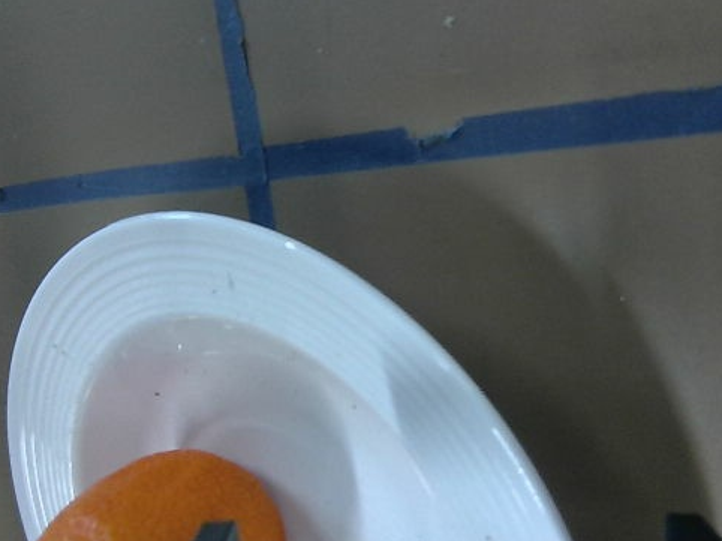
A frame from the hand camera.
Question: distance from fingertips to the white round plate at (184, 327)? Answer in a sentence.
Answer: Measured at the fingertips, my distance to the white round plate at (184, 327) is 3.8 inches.

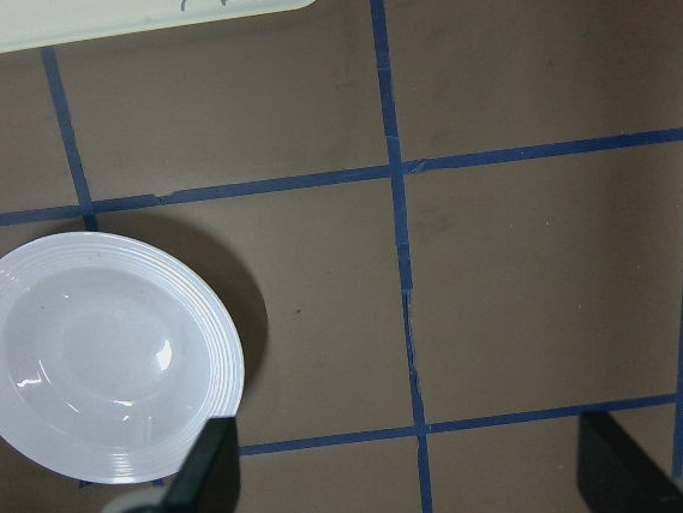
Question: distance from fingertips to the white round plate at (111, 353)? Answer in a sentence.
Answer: Measured at the fingertips, my distance to the white round plate at (111, 353) is 15.1 inches.

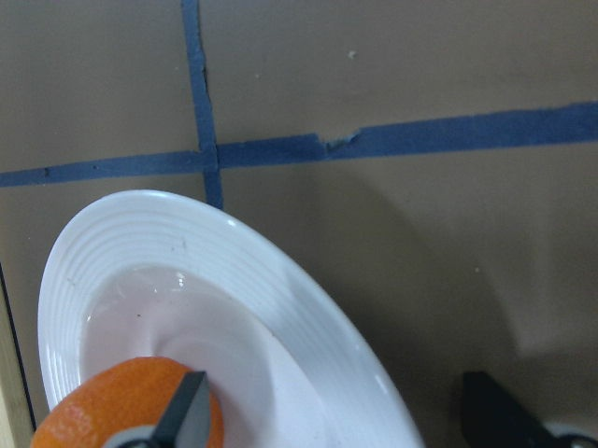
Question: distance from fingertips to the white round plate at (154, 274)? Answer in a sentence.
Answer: Measured at the fingertips, my distance to the white round plate at (154, 274) is 3.3 inches.

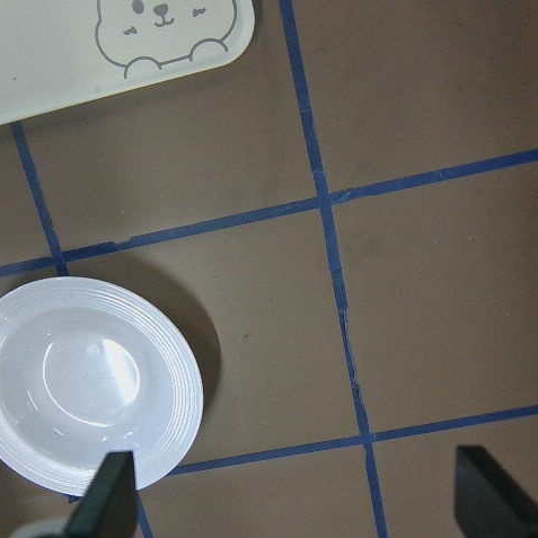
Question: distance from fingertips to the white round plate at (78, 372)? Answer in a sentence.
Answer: Measured at the fingertips, my distance to the white round plate at (78, 372) is 15.3 inches.

